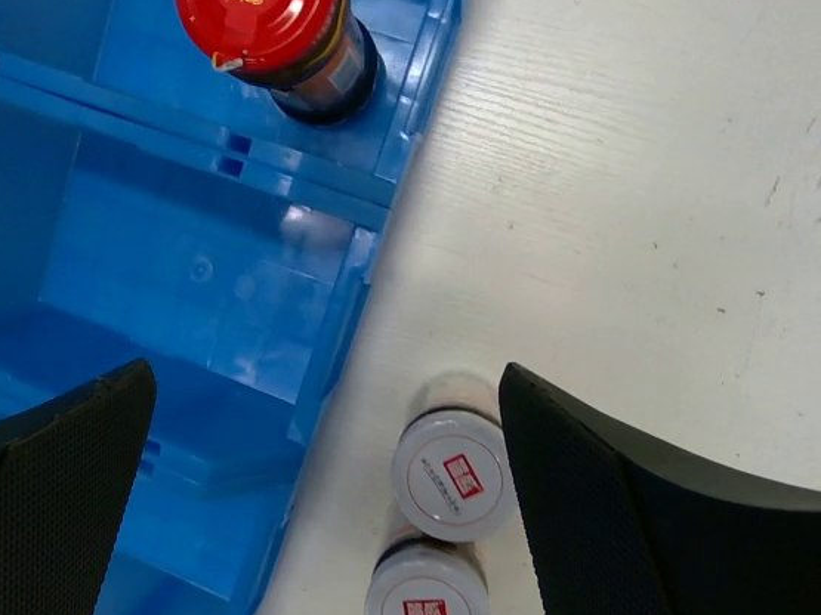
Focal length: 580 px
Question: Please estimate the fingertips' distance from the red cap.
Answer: 15.5 cm

